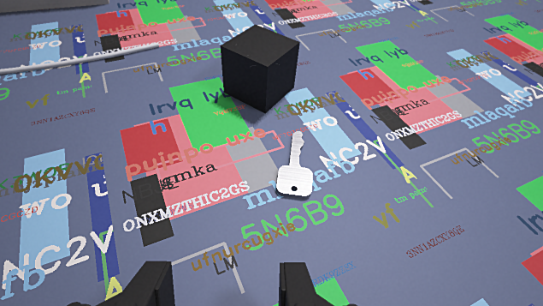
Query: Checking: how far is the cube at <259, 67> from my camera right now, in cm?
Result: 21.2 cm
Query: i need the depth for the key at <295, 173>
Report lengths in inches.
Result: 7.8 in
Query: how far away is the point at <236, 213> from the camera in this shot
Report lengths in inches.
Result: 7.1 in
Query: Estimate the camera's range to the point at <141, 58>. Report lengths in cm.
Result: 27.7 cm
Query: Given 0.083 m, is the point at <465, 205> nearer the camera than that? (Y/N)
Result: N
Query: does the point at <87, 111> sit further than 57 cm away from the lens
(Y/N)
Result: N
